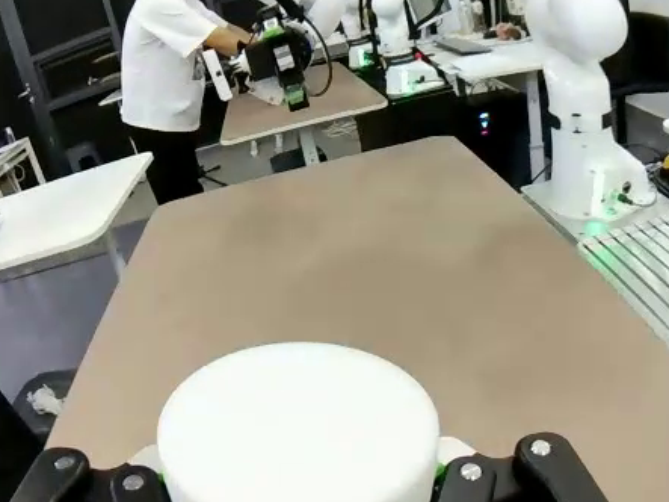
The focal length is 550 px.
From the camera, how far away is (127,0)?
12.301ft

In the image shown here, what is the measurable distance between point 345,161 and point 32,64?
13.458 feet

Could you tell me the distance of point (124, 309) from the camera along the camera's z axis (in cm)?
68.2

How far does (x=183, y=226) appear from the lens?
90.5cm

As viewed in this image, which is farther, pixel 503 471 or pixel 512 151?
pixel 512 151

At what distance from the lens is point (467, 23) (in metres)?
2.86

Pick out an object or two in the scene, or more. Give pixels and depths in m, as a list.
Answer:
- white cap (299, 442): 0.096 m

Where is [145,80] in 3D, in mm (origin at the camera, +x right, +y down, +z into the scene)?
(-699, -638, 1894)

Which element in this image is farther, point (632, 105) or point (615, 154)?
point (632, 105)

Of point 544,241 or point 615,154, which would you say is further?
point 615,154

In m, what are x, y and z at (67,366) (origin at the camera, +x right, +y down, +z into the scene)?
(-1.185, 0.517, 2.198)

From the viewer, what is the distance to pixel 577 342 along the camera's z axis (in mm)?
457

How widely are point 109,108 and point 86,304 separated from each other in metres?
2.20

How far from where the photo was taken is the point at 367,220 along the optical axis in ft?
2.51

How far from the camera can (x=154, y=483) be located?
98mm

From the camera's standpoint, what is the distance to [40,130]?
4.22 meters

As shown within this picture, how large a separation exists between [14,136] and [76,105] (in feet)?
2.14

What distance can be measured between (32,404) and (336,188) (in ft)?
3.28
